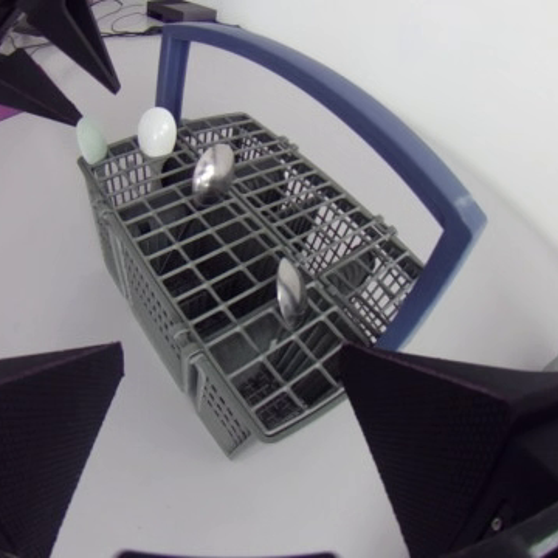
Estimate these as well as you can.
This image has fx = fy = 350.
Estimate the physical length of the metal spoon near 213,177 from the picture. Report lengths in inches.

1.3 in

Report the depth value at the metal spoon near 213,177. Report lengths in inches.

7.5 in

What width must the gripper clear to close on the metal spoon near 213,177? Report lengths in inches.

0.9 in

